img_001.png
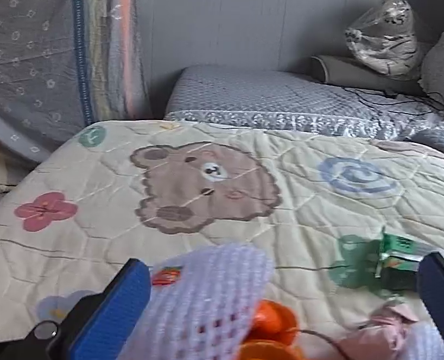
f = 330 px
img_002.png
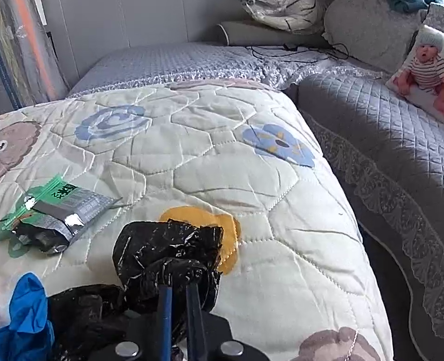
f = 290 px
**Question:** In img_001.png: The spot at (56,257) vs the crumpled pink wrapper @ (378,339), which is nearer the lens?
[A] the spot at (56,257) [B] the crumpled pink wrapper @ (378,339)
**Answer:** B

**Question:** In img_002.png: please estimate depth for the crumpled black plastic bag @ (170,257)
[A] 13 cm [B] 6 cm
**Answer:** A

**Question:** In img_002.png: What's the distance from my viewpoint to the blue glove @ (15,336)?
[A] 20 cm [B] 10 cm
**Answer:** B

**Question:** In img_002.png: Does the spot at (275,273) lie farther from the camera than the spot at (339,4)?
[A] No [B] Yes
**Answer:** A

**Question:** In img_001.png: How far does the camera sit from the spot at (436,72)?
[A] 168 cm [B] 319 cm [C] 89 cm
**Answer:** A

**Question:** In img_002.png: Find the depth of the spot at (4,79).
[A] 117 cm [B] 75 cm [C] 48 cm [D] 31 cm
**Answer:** A

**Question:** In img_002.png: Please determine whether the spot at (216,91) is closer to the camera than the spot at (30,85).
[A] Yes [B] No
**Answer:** A

